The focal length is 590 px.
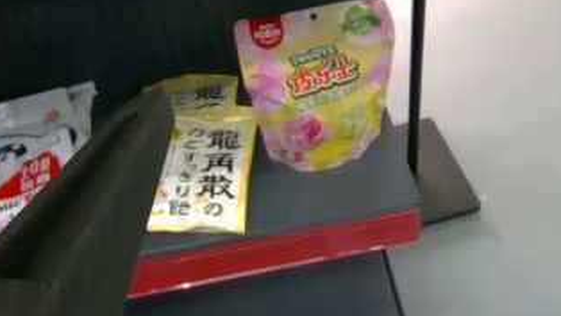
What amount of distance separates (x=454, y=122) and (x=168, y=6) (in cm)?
95.9

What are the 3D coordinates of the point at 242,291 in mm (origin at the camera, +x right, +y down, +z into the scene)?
(-62, 238, 1077)

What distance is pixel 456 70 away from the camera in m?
1.625

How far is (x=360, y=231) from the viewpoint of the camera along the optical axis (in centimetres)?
67.3

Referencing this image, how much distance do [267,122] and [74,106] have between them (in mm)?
268

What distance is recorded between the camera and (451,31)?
67.81 inches

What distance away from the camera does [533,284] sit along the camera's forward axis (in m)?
1.146

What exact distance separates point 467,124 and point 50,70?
41.23 inches

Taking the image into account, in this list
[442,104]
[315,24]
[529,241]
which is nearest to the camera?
[315,24]

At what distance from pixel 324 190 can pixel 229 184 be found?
0.111m

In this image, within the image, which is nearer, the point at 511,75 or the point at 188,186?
the point at 188,186

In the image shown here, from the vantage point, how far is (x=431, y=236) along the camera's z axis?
4.068 feet

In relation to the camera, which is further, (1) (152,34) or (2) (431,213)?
(2) (431,213)

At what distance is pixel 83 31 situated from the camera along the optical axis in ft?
2.601

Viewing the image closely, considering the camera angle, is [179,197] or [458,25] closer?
[179,197]

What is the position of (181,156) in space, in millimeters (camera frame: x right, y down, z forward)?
(-115, -2, 730)

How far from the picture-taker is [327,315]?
40.62 inches

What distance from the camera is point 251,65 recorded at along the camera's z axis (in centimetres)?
62.9

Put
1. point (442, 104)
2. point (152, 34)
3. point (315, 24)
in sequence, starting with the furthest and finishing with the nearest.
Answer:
point (442, 104) > point (152, 34) > point (315, 24)

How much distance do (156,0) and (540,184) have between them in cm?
100.7

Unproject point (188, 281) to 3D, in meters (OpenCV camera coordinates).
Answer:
(-0.099, 0.138, 0.686)

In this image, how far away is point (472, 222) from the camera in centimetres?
125.3

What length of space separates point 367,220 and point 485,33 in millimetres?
1247
